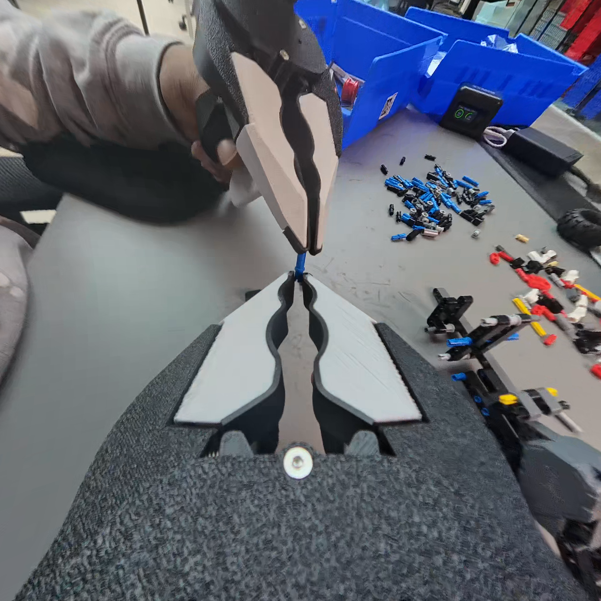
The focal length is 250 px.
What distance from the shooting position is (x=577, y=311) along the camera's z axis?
0.247 m

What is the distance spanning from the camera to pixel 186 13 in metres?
2.626

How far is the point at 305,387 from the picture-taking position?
0.569 ft

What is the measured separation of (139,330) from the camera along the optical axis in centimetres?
17.7

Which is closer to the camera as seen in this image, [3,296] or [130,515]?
[130,515]

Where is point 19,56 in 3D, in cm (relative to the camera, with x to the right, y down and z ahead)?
(-21.6, -18.7, 19.4)

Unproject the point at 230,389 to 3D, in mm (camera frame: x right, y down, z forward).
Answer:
(-20, 25, 71)

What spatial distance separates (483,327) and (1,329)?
29.6 cm

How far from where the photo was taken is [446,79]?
43.9 centimetres

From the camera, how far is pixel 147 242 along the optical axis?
0.219 metres

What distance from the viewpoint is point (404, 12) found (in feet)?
7.569

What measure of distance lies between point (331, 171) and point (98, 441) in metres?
0.202

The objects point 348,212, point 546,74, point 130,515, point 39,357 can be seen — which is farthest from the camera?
point 546,74

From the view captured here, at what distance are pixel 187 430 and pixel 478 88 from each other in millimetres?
617

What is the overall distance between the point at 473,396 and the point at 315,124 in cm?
20.3

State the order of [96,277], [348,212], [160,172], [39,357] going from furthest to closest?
1. [348,212]
2. [160,172]
3. [96,277]
4. [39,357]

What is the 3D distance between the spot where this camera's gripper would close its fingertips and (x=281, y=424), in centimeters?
9.3

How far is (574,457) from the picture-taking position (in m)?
0.125

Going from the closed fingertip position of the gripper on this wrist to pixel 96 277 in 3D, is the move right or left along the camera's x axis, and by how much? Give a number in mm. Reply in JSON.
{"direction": "left", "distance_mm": 156}

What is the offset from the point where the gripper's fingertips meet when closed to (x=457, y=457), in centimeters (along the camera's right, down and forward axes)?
(3.5, 5.0, -9.6)

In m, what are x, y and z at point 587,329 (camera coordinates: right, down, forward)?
(0.270, 0.027, 0.237)

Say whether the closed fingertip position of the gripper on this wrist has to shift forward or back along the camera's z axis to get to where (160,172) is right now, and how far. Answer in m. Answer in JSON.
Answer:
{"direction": "forward", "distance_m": 0.088}

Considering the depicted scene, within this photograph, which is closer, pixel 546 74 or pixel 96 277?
pixel 96 277

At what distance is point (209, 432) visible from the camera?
0.061 m

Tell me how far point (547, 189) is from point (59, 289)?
24.53 inches

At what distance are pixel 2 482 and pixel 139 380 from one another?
7.0 cm

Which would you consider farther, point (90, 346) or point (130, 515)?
point (90, 346)
